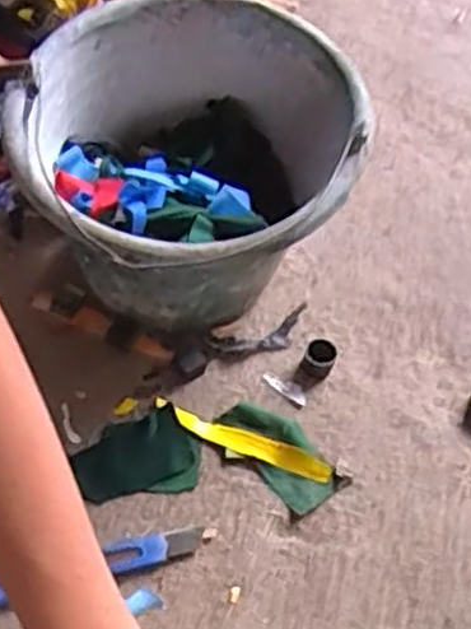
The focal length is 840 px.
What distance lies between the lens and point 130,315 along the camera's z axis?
673 mm

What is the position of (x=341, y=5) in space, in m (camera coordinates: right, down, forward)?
(0.108, -0.321, 0.970)

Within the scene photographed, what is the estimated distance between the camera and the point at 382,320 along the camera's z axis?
72.3 cm

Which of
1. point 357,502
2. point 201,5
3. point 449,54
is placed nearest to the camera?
point 357,502

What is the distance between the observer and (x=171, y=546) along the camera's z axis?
1.891 ft

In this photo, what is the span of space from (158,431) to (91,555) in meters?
0.301

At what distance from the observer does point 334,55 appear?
2.166 ft

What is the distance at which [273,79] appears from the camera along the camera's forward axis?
69.6cm

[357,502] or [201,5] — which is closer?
[357,502]

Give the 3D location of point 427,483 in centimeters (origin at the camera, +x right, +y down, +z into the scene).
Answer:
(14.3, 12.7, 63.9)

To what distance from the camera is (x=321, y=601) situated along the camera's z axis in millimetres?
573

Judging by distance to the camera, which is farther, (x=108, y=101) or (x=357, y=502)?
(x=108, y=101)

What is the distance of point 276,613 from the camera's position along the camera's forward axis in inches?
22.19

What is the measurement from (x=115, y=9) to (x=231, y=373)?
0.288 m

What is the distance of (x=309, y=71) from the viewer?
0.677 metres

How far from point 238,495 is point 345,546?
0.084 metres

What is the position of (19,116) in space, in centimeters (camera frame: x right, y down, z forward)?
(-14.8, -13.3, 58.6)

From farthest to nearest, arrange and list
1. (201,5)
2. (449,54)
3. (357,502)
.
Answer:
(449,54) > (201,5) > (357,502)

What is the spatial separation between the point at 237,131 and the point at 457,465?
32.1 cm

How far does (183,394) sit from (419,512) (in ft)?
0.646

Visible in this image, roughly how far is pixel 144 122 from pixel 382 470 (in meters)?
0.345

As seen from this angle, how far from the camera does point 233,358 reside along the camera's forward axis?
67.9 cm
